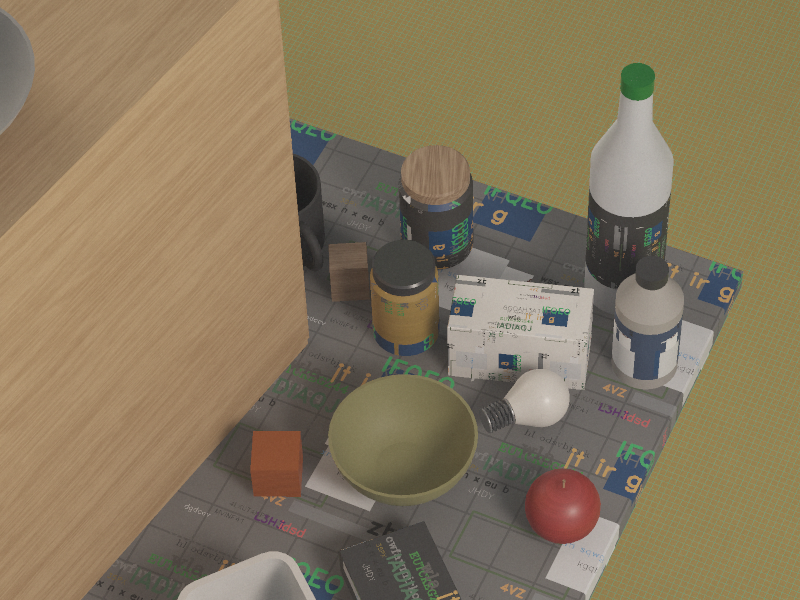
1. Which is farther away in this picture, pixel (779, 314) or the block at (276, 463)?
Pixel (779, 314)
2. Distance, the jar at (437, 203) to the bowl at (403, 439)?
Roughly 0.2 m
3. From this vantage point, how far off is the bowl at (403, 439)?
Roughly 2.4 m
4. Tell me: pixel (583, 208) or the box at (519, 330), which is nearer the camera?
The box at (519, 330)
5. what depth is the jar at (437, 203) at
Roughly 2.4 m
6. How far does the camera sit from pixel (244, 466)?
Roughly 2.4 m
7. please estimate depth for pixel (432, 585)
Roughly 2.2 m
